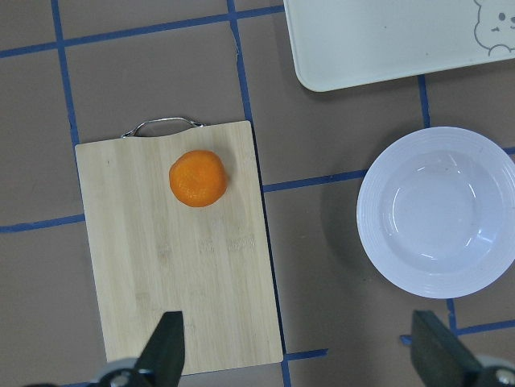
As the image shows it, is the plate seen at (435, 211) left or right of the orange seen at (197, 173)? right
Based on the image, is the orange seen at (197, 173) less than 13 cm across? yes
